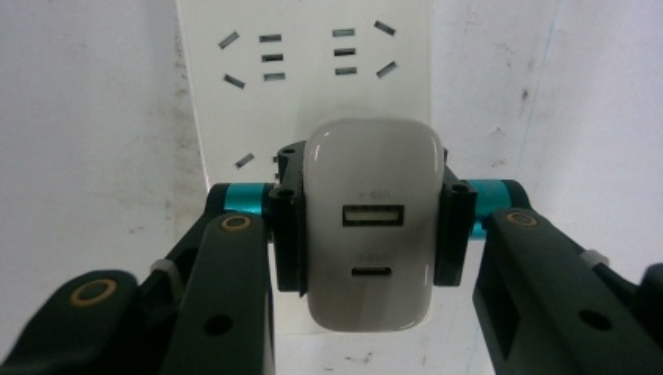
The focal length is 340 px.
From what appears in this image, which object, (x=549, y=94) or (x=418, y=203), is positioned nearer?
(x=418, y=203)

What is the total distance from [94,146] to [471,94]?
6.75 inches

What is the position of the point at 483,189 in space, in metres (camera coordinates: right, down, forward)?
(0.043, 0.001, 0.094)

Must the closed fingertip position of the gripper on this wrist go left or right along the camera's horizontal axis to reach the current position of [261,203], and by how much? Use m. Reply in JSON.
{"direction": "left", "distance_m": 0.028}

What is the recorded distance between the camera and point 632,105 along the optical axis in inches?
6.03

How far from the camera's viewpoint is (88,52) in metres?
0.144

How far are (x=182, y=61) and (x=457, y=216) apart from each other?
0.129m

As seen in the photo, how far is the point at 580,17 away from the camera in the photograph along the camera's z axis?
0.473 ft

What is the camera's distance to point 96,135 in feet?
0.500

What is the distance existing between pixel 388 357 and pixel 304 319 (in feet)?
0.248

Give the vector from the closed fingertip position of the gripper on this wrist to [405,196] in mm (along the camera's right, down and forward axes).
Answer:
(10, -4, -24)

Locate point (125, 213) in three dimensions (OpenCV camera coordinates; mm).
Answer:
(-98, 13, 161)

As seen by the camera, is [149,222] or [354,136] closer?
[354,136]

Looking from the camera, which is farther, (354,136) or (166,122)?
(166,122)

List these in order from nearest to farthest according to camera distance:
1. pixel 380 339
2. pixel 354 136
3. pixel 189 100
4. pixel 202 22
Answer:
pixel 354 136 < pixel 202 22 < pixel 189 100 < pixel 380 339

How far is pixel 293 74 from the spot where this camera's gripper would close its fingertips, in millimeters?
52

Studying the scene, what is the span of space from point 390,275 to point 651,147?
0.505 ft

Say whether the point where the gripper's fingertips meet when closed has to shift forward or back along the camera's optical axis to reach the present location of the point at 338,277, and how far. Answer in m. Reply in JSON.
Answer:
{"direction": "back", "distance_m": 0.018}

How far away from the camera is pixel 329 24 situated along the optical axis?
116mm

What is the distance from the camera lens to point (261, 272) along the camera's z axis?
62 mm

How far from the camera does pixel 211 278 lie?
6.0 centimetres

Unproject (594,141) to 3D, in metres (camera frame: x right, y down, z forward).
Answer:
(0.123, -0.021, 0.157)

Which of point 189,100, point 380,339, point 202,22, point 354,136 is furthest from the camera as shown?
point 380,339

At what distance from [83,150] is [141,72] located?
4.6cm

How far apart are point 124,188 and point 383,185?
0.131 metres

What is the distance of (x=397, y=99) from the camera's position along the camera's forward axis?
122mm

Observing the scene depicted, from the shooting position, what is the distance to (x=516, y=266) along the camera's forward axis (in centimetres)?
6.4
